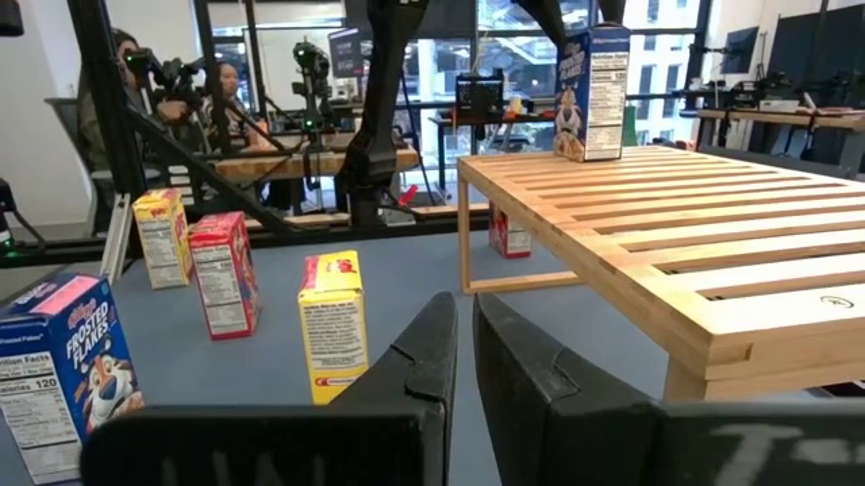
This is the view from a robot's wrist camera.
Suppose the image is cut down the middle and the two halves trade places. Would the red box near 218,235 then sit in the left-hand half? Format: JSON
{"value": "no"}

Which half of the frame is the worse place to drop a tool that must not touch the blue box near 596,51, left or right? Format: JSON
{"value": "right"}

Does the right half of the photo contain less or more of the red box near 218,235 than the left half? Format: JSON
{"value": "less"}

